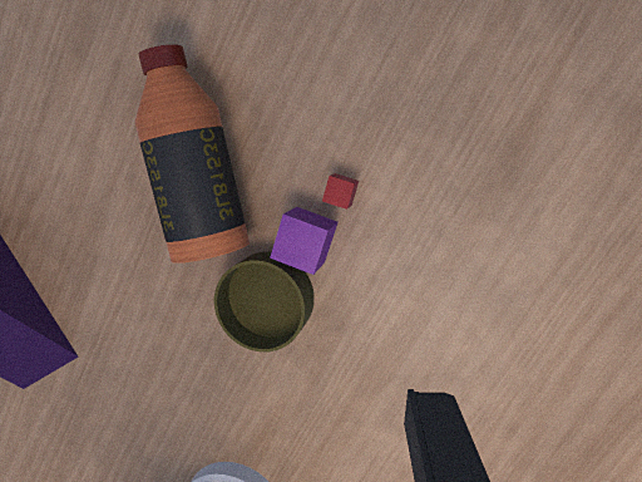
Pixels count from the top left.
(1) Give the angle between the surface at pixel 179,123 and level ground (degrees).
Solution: ~29°
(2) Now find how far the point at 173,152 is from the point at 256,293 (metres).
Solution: ~0.124 metres
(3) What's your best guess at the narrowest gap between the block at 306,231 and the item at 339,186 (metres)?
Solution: ~0.014 metres
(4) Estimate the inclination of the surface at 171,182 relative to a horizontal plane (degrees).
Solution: ~2°
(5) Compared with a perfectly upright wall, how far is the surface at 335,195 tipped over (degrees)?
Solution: ~90°
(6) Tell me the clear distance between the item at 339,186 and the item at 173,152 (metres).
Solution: ~0.058 metres
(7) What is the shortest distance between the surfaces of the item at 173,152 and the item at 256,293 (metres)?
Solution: ~0.011 metres
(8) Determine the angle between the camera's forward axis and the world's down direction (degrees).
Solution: ~19°
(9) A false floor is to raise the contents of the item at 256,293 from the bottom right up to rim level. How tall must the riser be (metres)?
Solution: ~0.021 metres
